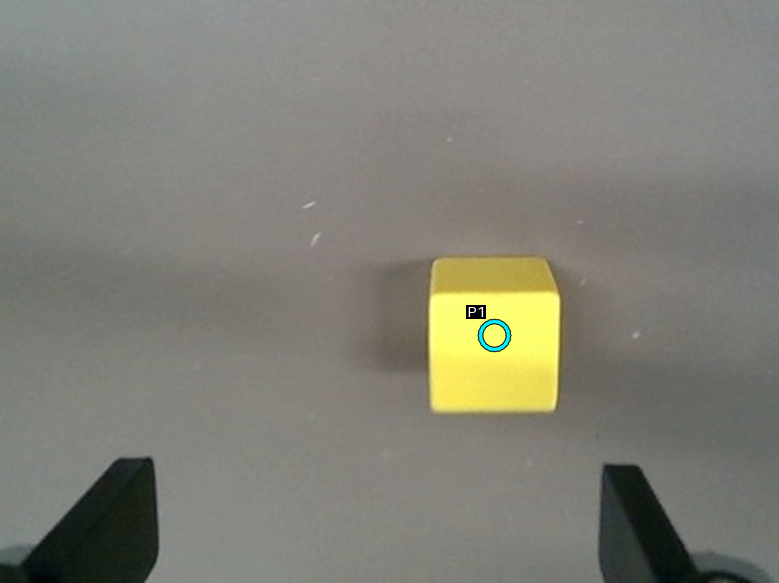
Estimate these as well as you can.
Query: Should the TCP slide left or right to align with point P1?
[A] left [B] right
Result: [B]
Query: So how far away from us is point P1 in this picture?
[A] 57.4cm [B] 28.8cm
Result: [B]
